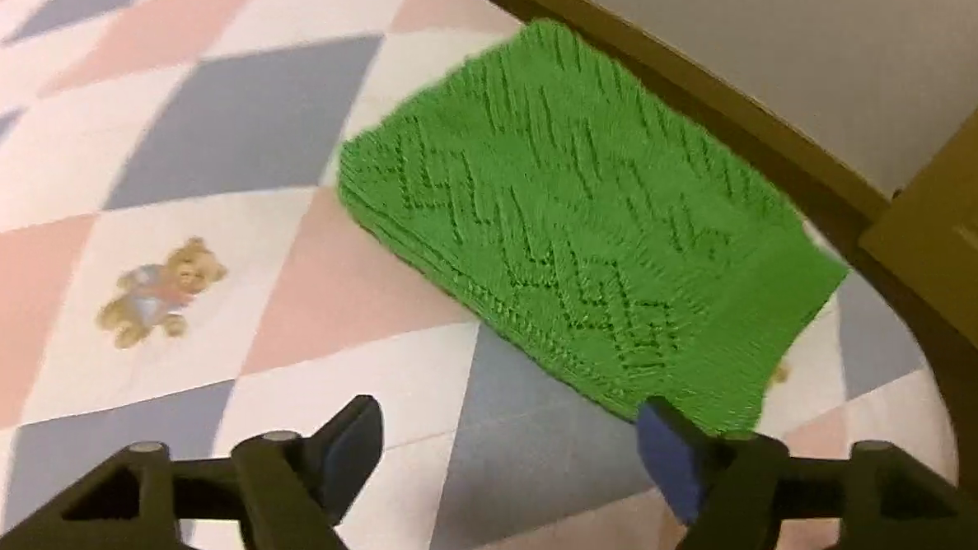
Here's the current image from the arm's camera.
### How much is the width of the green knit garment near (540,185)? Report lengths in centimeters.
27.4 centimeters

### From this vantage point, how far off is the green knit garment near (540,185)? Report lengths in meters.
0.364 meters

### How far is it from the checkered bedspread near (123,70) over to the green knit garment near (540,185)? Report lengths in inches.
12.5 inches

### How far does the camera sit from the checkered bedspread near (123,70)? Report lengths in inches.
14.5 inches

